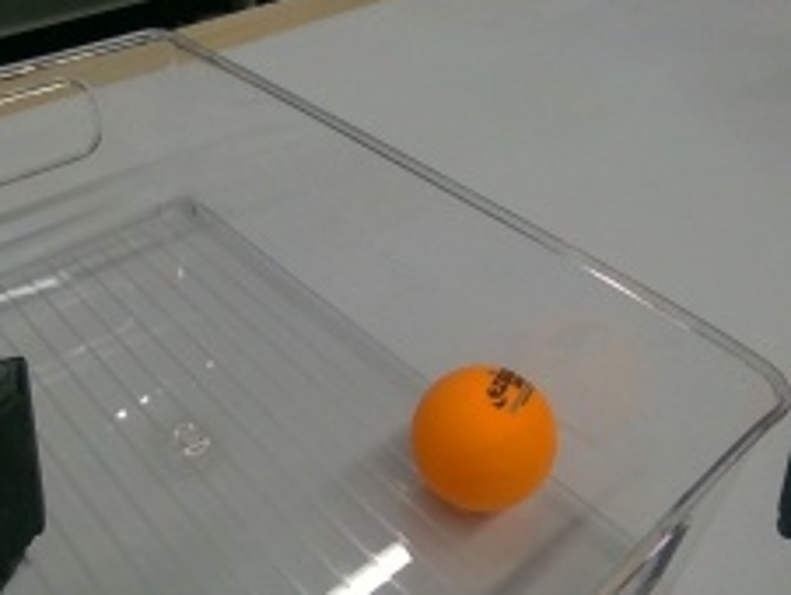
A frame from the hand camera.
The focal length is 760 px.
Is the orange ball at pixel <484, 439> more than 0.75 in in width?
Yes.
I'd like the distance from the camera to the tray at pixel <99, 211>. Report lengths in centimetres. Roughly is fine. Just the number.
34
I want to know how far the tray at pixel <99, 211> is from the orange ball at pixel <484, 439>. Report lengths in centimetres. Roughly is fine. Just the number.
22
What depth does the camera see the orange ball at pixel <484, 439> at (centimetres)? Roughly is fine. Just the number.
20
